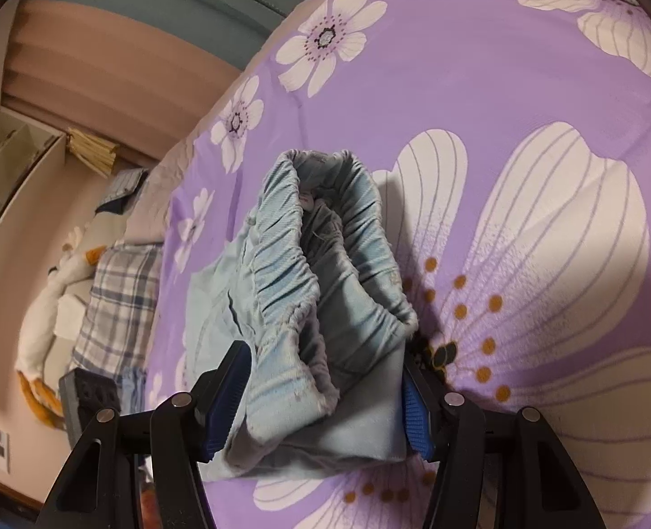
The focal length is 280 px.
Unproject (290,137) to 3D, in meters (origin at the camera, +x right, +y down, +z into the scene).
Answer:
(-0.044, -0.163, 0.332)

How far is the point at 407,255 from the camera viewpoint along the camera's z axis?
4.87 inches

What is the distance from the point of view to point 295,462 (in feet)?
0.322

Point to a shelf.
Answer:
(6, 169)

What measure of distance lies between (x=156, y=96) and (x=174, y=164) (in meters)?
0.479

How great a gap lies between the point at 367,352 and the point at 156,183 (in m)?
1.229

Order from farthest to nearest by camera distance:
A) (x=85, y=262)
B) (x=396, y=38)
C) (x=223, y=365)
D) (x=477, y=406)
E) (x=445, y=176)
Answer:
(x=85, y=262) → (x=396, y=38) → (x=445, y=176) → (x=223, y=365) → (x=477, y=406)

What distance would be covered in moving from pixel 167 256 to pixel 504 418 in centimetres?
84.4

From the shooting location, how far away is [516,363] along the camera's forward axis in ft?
0.232

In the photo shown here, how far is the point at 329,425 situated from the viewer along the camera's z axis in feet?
0.283

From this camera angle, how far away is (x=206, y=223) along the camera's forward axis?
21.90 inches

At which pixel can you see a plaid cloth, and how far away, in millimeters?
(119, 308), 767 millimeters

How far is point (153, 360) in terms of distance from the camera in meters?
0.571

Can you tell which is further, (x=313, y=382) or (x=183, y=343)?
(x=183, y=343)

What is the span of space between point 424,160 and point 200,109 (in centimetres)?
150.0

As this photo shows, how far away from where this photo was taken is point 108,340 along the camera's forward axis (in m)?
0.708

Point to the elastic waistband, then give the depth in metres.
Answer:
[348,200], 0.138 metres

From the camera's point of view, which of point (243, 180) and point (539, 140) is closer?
point (539, 140)

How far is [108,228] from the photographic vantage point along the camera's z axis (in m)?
1.057

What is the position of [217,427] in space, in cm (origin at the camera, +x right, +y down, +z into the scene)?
(-3.4, 5.1, 7.3)
